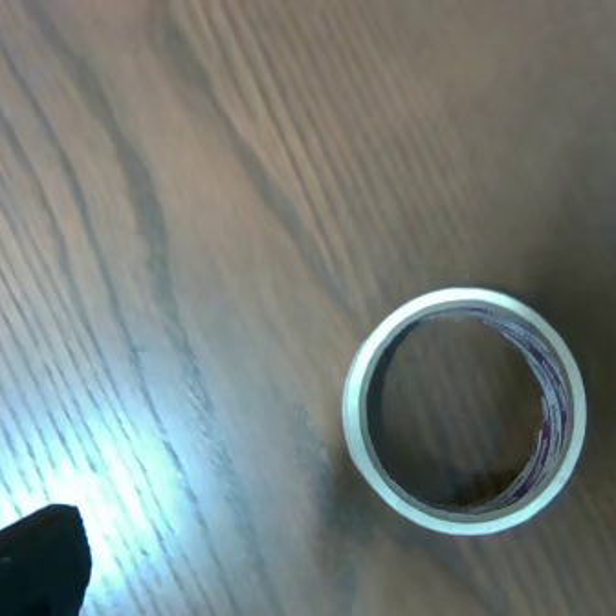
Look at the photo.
Would advancing the gripper 6 cm along its pointing direction carry the fingertips beyond the point level with the tape roll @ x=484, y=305?
(A) No
(B) Yes
(A)
As seen from the wrist camera, should the tape roll be pushed left or right so that it lines up with the gripper?
(A) right
(B) left
(B)
